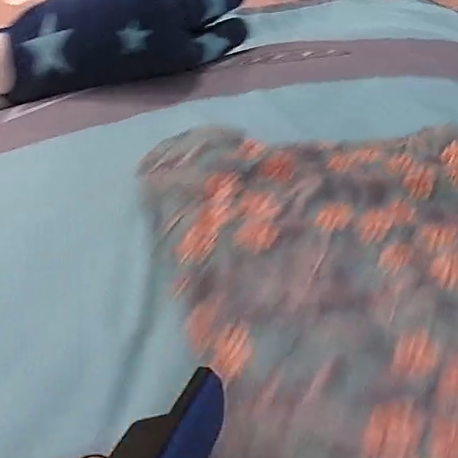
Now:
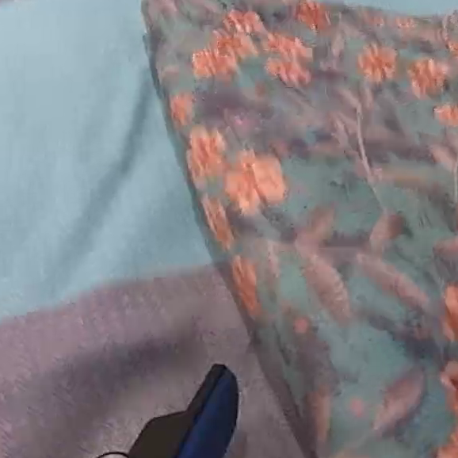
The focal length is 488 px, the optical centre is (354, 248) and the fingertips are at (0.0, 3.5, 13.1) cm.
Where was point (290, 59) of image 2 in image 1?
[261, 220]
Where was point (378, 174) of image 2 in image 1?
[322, 330]
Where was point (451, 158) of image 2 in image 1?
[388, 303]
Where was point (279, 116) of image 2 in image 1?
[252, 282]
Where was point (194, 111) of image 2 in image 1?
[192, 285]
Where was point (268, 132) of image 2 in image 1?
[248, 304]
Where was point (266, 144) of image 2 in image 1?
[247, 317]
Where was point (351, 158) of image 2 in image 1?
[302, 316]
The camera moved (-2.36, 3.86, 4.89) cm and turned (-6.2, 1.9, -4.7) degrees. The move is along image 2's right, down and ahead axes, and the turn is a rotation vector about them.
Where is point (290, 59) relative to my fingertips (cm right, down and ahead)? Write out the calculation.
Same point in image 1: (261, 220)
Lens distortion: too large to triangulate
Estimated depth ~ 20.4 cm
Right of the camera ~ -2.8 cm
Down from the camera ~ -8.4 cm
Offset = (right, down, depth) - fingertips = (-2.8, -8.4, 20.4) - (0.0, 3.5, 13.1) = (-2.8, -11.9, 7.3) cm
Would the fingertips close on that exact spot? no
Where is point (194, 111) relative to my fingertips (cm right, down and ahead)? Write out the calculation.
Same point in image 1: (192, 285)
Lens distortion: too large to triangulate
Estimated depth ~ 17.5 cm
Right of the camera ~ -6.1 cm
Down from the camera ~ -5.3 cm
Offset = (right, down, depth) - fingertips = (-6.1, -5.3, 17.5) - (0.0, 3.5, 13.1) = (-6.1, -8.8, 4.4) cm
Would the fingertips close on that exact spot? no
